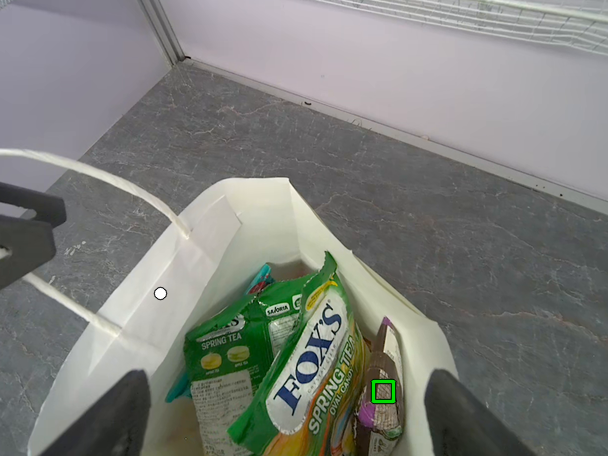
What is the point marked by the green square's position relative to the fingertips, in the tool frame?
About 69 millimeters to the right, 124 millimeters down and 85 millimeters forward.

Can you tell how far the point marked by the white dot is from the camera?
I'd say 205 millimeters.

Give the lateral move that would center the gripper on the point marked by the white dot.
Best guess: 75 millimeters to the left.

